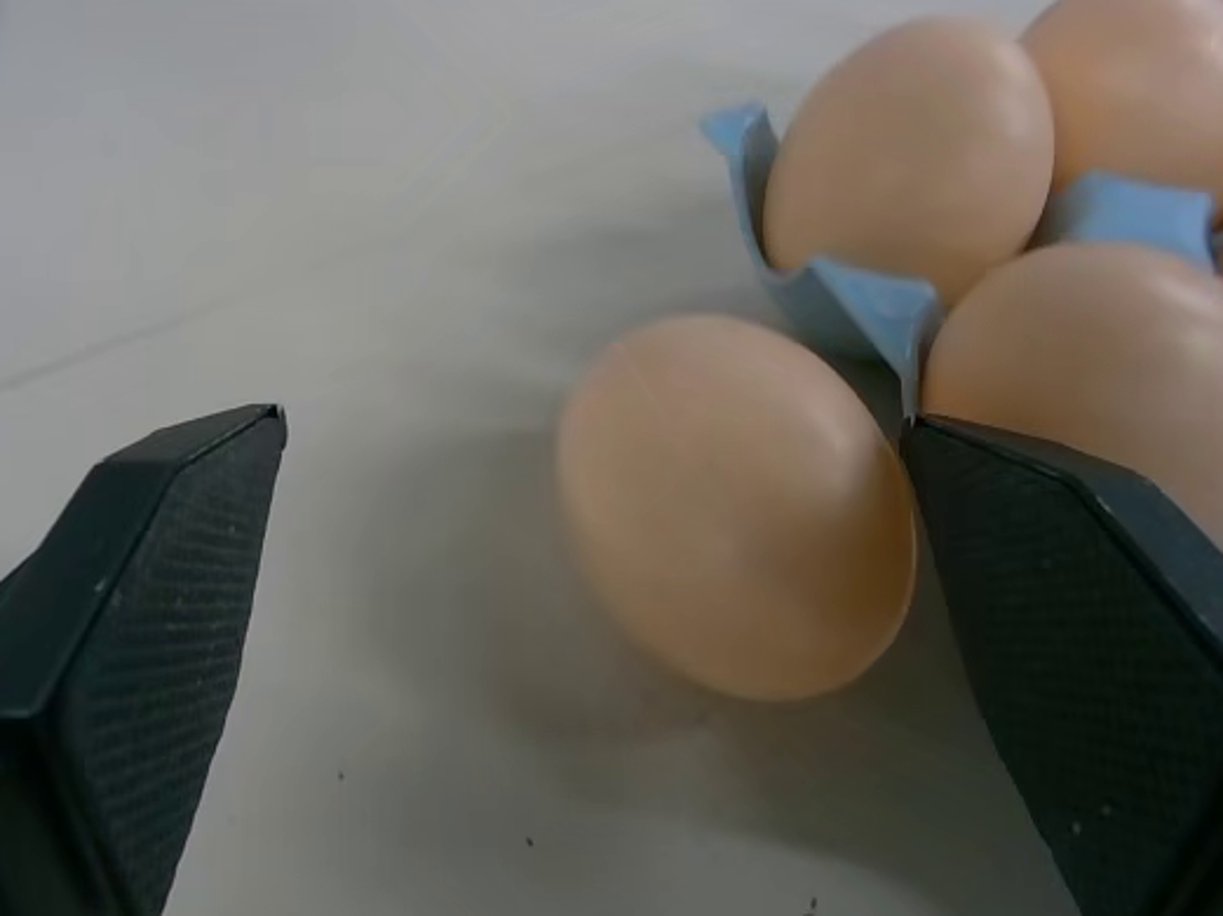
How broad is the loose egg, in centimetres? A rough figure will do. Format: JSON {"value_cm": 5}
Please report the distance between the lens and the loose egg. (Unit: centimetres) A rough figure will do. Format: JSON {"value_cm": 9}
